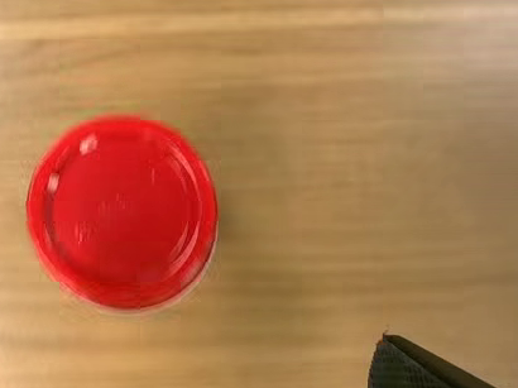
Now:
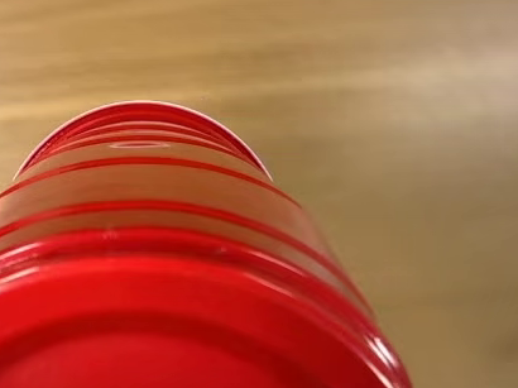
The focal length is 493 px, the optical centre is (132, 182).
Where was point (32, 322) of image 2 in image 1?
moved
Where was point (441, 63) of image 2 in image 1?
out of view
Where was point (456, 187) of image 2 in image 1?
out of view
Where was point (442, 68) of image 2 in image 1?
out of view
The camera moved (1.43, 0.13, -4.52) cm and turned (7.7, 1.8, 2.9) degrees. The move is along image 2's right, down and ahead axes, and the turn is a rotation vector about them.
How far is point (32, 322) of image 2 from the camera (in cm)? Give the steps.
Same point in image 1: it moved, so can't triangulate
Depth by eye ≈ 4.8 cm
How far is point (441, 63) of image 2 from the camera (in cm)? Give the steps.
Same point in image 1: out of view, so can't triangulate
Depth by eye ≈ 34.0 cm
